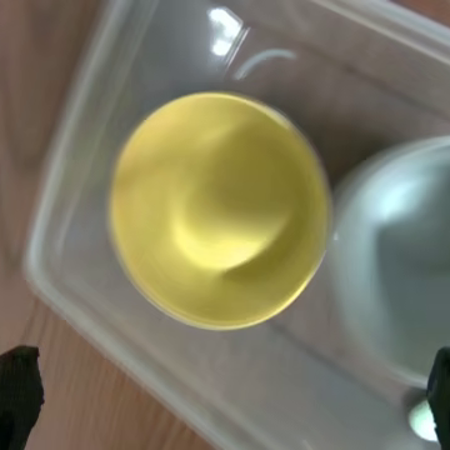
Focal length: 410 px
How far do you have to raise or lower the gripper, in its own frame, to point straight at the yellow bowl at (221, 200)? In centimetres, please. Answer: Shift 2.8 centimetres down.
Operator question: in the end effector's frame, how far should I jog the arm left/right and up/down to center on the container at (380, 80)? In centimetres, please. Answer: The gripper should go 8.5 centimetres to the right and 4.6 centimetres up.
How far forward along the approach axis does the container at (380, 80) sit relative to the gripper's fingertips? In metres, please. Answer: Something like 0.166 metres.
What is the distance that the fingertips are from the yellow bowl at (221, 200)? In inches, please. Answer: The yellow bowl at (221, 200) is 6.8 inches away.
